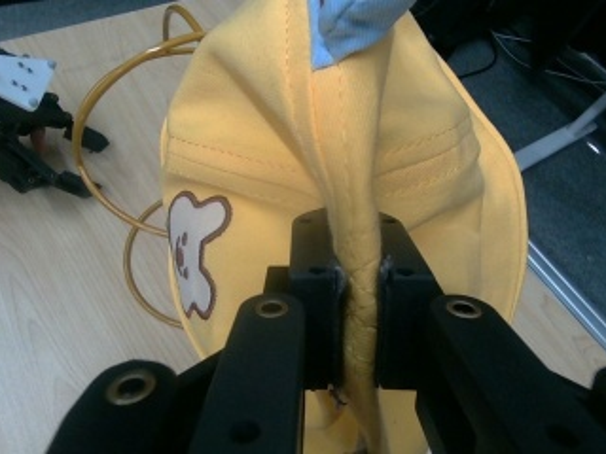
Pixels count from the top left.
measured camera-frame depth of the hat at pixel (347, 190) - 8.6 cm
